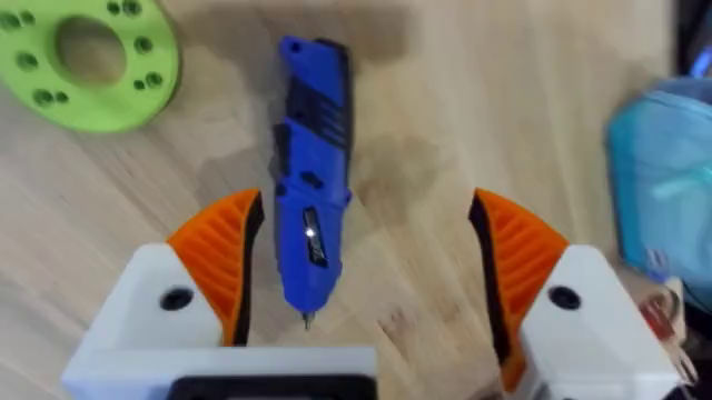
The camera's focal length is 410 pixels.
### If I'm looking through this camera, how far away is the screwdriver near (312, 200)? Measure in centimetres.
23.1

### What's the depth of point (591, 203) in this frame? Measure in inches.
15.7

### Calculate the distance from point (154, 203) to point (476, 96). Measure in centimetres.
24.9

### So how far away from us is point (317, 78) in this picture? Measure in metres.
0.238

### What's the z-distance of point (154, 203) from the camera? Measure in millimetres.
278

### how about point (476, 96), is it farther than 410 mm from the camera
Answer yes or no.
No.

